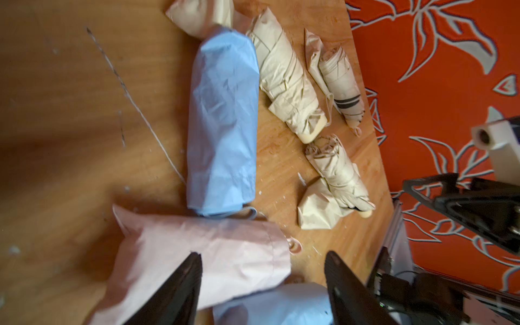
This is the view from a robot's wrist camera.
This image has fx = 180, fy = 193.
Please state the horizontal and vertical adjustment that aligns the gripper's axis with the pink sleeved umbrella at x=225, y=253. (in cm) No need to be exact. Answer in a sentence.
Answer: It's 3 cm to the left and 6 cm down.
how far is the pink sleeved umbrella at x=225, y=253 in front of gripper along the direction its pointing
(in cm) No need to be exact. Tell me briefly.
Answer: Looks like 5 cm.
